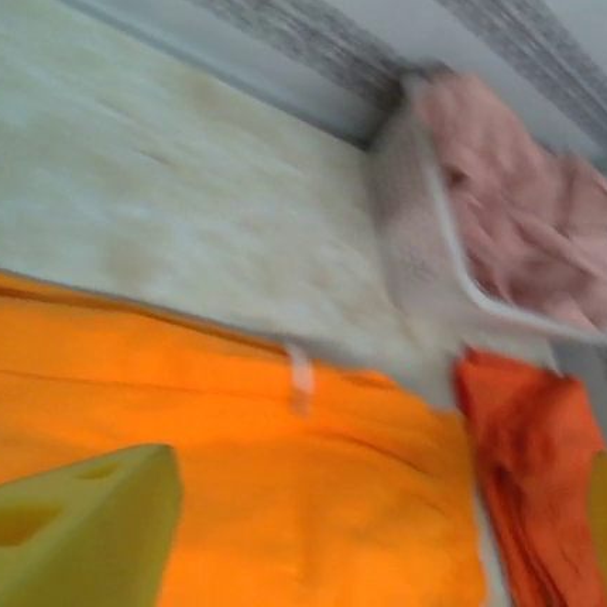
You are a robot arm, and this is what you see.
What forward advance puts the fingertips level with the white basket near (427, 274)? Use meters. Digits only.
0.396
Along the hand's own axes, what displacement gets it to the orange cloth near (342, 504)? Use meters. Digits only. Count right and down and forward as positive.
(-0.026, +0.221, +0.187)
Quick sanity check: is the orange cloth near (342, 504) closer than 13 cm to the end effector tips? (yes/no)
No.
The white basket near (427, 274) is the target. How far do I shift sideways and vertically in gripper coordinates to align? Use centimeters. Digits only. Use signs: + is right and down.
(+4.1, +15.7)
